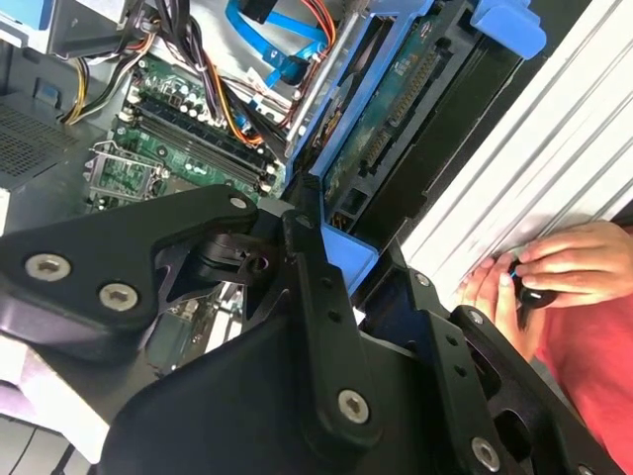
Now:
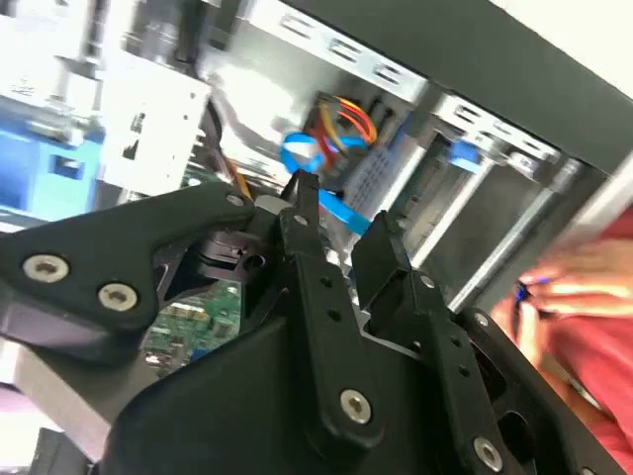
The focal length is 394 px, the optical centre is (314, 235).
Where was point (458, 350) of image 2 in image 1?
on the gripper
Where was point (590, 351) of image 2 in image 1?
[601, 376]
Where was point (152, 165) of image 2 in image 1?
out of view
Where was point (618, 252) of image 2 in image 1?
[620, 237]
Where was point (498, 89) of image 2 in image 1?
out of view
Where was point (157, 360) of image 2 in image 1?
hidden
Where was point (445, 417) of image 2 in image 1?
on the gripper
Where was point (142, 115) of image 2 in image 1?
out of view
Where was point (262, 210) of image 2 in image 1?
on the gripper
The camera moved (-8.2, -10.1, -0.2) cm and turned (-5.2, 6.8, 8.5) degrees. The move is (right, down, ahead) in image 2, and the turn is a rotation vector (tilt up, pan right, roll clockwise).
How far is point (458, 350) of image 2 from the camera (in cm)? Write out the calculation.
Same point in image 1: it moves with the camera, so can't triangulate
Depth ≈ 9.0 cm
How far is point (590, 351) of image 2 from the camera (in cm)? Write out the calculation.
Same point in image 1: (601, 376)
Lens distortion: small
Corrected for the turn = (601, 376) rotated by (5.2, -6.8, -8.5) degrees = (543, 292)
Disparity in y = 292 - 351 = -59 px
Pixels from centre = 292 - 235 = 57 px
Depth = (focal length × move down - pixels from centre × move ahead) / disparity = (394 × (-10.1) - 57 × (-0.2)) / (-59) = (-3979.4 - (-11.4)) / (-59) = -3968 / (-59) = 67.3 cm
